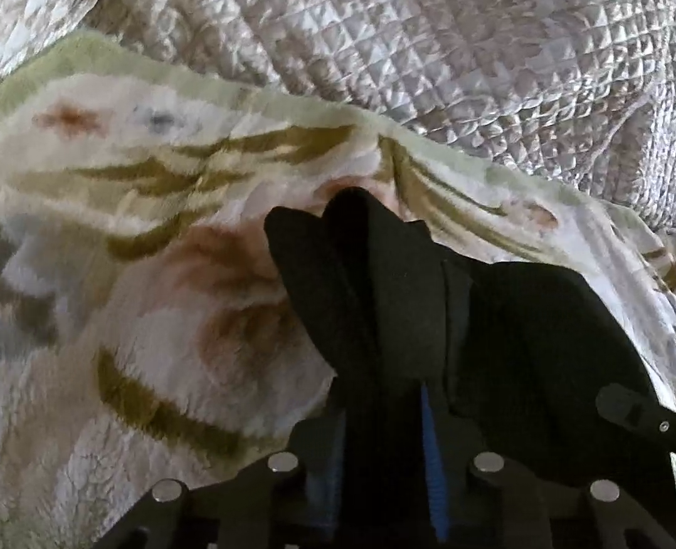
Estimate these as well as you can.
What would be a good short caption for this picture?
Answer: Gripper pinching dark fabric over bedding
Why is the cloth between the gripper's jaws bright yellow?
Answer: It isn't yellow; it's black.
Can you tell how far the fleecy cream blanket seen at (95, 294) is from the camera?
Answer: 16.5 cm
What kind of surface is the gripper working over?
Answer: A soft, floral-patterned blanket
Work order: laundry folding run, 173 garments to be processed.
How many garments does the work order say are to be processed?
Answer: The work order lists 173 garments to be processed.
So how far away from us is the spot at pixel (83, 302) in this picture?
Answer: 15.8 cm
